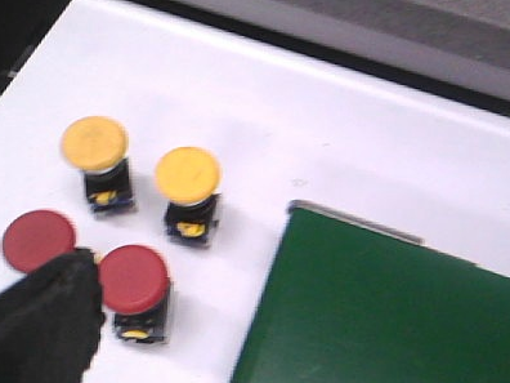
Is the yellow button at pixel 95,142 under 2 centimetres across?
Nope.
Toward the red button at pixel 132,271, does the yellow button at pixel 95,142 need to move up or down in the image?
Down.
